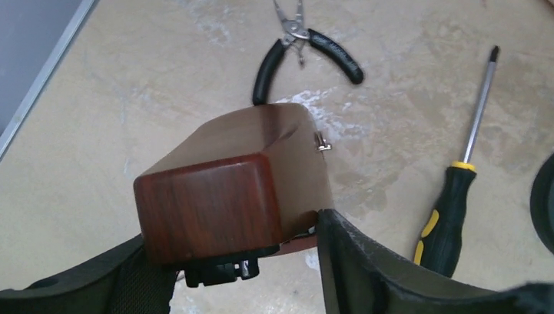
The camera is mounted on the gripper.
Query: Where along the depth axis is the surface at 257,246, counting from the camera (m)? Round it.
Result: Close to 0.09 m.
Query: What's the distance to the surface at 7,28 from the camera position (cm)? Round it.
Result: It's roughly 28 cm from the lens.
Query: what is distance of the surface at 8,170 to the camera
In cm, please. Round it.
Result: Around 30 cm.
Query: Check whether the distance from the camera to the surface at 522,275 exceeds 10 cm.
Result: yep
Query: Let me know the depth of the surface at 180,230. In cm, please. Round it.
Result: The surface at 180,230 sits about 10 cm away.
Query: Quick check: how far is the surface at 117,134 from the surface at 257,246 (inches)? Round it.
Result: Roughly 10 in.
